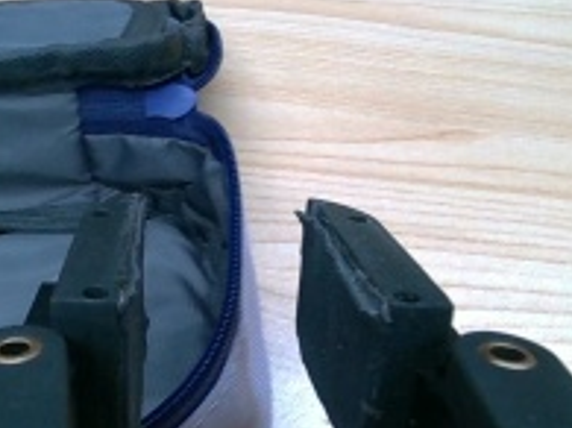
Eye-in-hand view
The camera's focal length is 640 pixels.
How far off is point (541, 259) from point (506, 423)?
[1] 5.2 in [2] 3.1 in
1
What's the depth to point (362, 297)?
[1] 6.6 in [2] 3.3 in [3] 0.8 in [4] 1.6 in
2
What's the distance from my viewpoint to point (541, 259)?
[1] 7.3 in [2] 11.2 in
1
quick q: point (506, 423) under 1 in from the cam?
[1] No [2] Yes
1
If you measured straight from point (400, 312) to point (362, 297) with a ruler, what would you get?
0.3 in
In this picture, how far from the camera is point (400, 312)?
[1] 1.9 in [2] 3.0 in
2
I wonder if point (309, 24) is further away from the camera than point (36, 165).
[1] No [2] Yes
2
